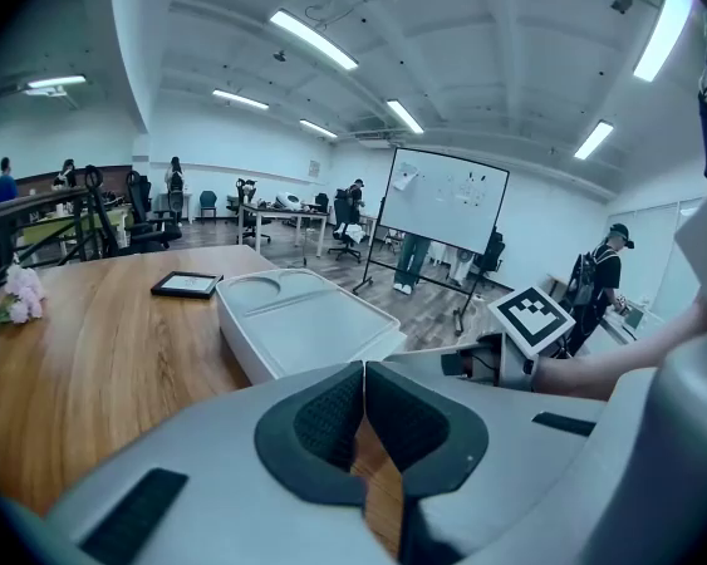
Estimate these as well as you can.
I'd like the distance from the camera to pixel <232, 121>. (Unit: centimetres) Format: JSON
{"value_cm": 365.0}
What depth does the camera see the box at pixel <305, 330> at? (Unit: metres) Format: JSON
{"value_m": 0.240}
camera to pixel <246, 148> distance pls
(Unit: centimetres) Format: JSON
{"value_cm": 430.3}
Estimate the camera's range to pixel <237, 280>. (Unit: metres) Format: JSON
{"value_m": 0.308}
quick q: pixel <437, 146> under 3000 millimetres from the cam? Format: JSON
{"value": false}
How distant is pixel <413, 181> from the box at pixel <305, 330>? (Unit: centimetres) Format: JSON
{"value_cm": 218.4}
